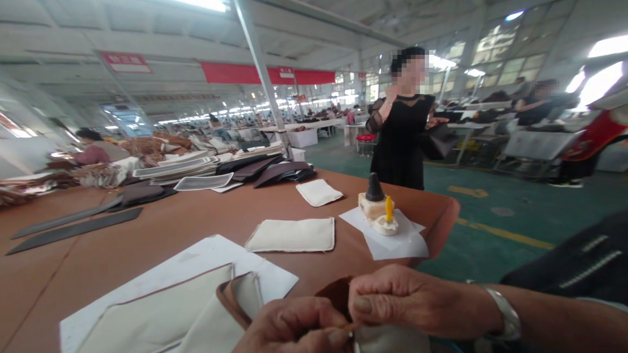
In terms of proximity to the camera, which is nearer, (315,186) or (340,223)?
(340,223)

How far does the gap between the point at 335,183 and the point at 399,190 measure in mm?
340

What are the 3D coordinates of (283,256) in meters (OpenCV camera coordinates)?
(-0.097, 0.341, 0.527)

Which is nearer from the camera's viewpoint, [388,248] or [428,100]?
[388,248]

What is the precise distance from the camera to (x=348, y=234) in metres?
0.570

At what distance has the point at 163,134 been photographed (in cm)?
176.6

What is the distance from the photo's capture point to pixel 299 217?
28.62 inches

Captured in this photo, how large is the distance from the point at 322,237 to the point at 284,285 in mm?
206

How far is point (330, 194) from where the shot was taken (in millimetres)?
841

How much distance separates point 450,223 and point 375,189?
55.1 centimetres

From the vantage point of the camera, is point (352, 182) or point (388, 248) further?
point (352, 182)

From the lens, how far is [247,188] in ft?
3.761

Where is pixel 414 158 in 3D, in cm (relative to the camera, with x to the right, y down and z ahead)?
(71.0, -16.9, 116.2)

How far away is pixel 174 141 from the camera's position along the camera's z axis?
5.934 feet

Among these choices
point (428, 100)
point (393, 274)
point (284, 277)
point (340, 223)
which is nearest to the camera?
point (393, 274)

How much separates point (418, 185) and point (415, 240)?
100.9cm

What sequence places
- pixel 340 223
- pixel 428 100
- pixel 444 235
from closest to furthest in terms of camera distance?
pixel 340 223
pixel 444 235
pixel 428 100

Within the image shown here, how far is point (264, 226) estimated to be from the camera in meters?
0.673

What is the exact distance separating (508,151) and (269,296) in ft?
11.692

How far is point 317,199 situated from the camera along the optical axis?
825 millimetres

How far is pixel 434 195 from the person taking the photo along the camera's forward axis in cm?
75.6

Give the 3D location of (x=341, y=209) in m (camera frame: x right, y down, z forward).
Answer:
(0.121, 0.195, 0.726)

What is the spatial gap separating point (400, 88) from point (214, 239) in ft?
4.948
